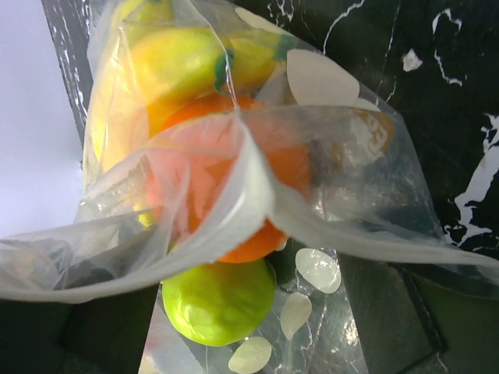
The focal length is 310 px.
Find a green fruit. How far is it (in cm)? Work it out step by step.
Pixel: (219, 301)
Opposite edges: (166, 312), (273, 296)
Apparent size = √((273 − 166)² + (312 − 296)²) = 108 px
Physical size ≈ 6.6 cm
Distance from the camera = focal length × physical size ÷ apparent size = 310 × 6.6 ÷ 108 = 18.9 cm
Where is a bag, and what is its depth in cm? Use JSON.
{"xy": [210, 144], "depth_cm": 10.0}
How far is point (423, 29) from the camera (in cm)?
9.7
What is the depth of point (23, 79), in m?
0.55
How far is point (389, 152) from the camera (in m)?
0.11
